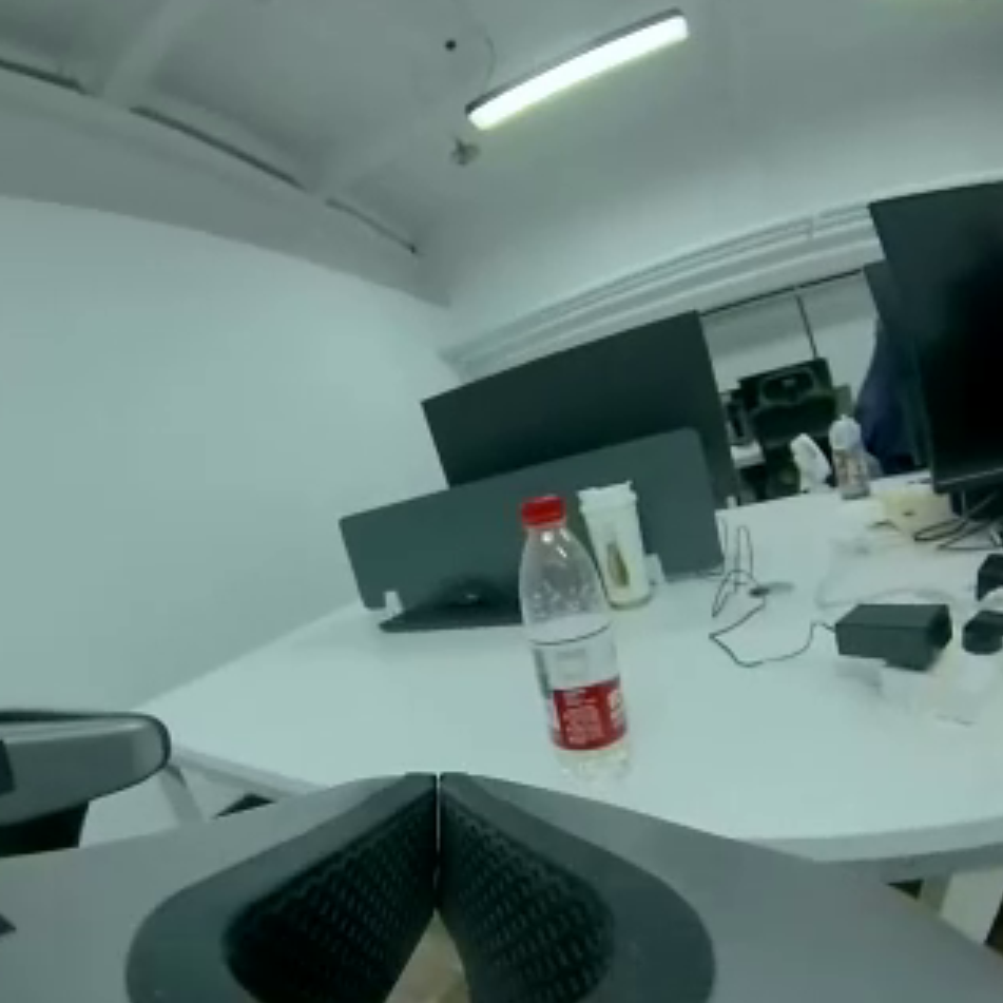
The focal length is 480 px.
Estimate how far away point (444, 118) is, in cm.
224.0
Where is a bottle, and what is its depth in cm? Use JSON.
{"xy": [571, 634], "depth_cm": 33.0}
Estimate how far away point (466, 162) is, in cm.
241.4
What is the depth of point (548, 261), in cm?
319.2
